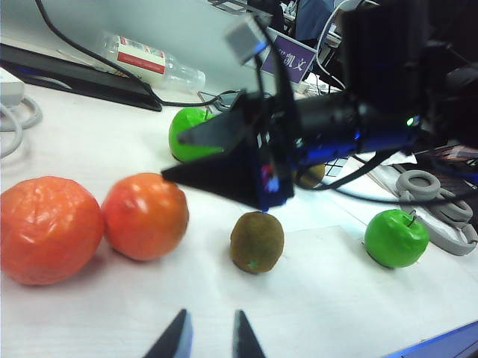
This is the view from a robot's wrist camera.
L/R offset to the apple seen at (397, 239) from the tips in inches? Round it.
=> right 8
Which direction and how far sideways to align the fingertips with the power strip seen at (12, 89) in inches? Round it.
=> left 10
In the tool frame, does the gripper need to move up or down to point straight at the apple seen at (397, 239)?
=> down
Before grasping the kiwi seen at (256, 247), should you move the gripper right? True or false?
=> true
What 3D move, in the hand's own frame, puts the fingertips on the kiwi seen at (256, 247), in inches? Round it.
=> right 1, then down 6, then forward 8
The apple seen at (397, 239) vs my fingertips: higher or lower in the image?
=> higher
